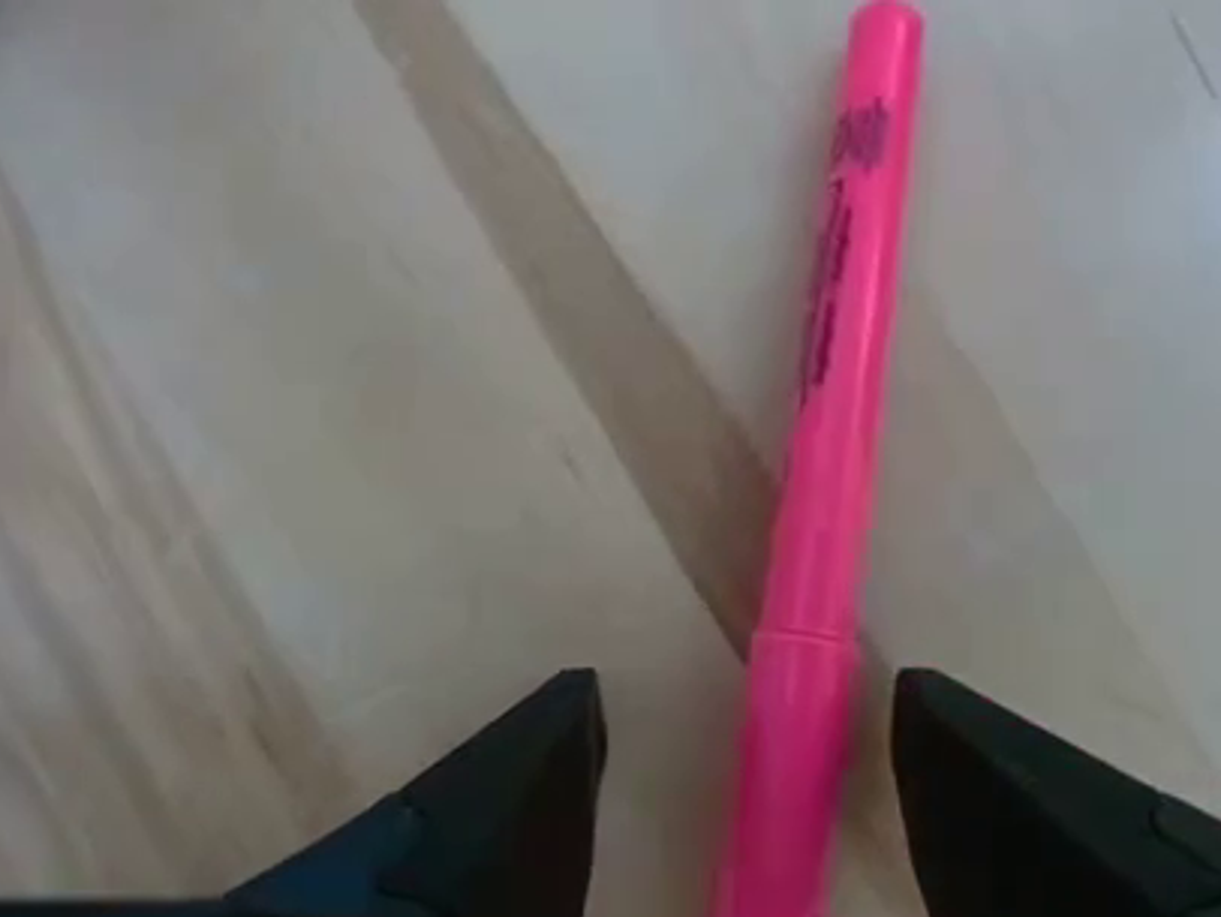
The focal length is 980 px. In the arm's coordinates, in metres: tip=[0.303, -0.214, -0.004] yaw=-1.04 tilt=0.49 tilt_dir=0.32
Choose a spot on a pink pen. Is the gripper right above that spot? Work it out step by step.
Pink pen: pixel (771, 876)
Where the gripper would land: (752, 721)
Offset right in the image ≈ 0.000 m
Offset up in the image ≈ -0.015 m
Image right, in the arm's axes = (cos(yaw), sin(yaw)) = (cos(-1.04), sin(-1.04)) = (0.506, -0.862)
Image up, in the arm's axes = (-sin(yaw), cos(yaw)) = (0.862, 0.506)
Move = offset right × image right + offset up × image up = 0.000 × (0.506, -0.862) + (-0.015) × (0.862, 0.506) = (-0.013, -0.008) m
Goal = tip + move = (0.303, -0.214) + (-0.013, -0.008) = (0.290, -0.222) m
Distance to move = √((-0.013)² + (-0.008)²) = 0.015 m
Lined up (within 0.02 m)? 0.015 < 0.02, so yes
